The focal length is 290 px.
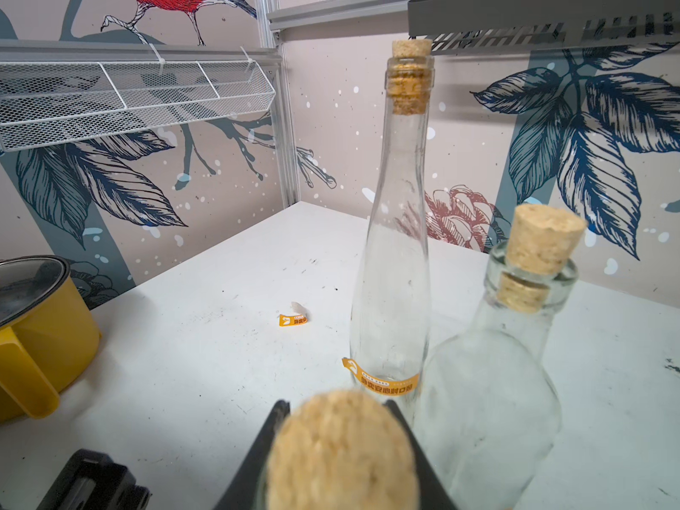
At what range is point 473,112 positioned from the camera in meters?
0.540

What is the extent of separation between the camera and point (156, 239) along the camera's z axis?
23.96 inches

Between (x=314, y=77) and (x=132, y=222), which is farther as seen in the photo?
(x=314, y=77)

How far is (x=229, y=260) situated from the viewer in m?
0.598

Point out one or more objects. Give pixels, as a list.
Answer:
- cork (342, 451)

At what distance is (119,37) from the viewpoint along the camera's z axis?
47.6cm

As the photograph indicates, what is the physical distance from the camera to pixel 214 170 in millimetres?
678

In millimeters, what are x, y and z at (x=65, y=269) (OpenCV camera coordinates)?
(-363, 18, 370)

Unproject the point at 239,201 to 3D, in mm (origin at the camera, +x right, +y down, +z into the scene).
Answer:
(-267, -133, 754)

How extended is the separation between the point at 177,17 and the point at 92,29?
5.99 inches

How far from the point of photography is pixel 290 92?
0.744 meters

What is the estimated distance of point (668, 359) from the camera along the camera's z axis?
379 millimetres

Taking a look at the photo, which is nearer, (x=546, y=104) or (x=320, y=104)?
(x=546, y=104)

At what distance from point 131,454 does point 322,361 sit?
8.92 inches

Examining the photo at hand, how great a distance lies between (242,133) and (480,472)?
0.756 metres

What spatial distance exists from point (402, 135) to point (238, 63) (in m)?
0.580

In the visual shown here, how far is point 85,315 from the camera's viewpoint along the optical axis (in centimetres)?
39.3

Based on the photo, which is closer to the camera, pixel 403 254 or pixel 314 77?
pixel 403 254
